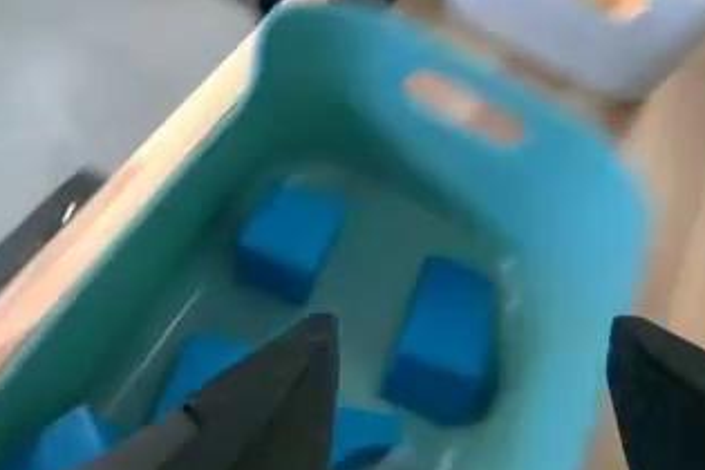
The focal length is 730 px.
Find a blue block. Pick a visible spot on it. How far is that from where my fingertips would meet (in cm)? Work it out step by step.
Where the fingertips would meet: at (489, 353), depth: about 11.0 cm
Blue block: at (439, 383), depth: about 24.9 cm
Ahead = object depth - fingertip depth = 24.9 - 11.0 = 13.9 cm
Right of the fingertips: about -0.4 cm
Down from the fingertips: about 3.5 cm
Total distance = sqrt(ahead^2 + right^2 + down^2) = sqrt(13.9^2 + (-0.4)^2 + 3.5^2) = 14.3 cm
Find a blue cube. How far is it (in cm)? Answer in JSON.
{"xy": [363, 430], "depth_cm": 22.9}
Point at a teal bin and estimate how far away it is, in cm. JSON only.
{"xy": [477, 177], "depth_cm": 27.9}
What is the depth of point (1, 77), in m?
1.26
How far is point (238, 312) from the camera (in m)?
0.26
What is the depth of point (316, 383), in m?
0.09
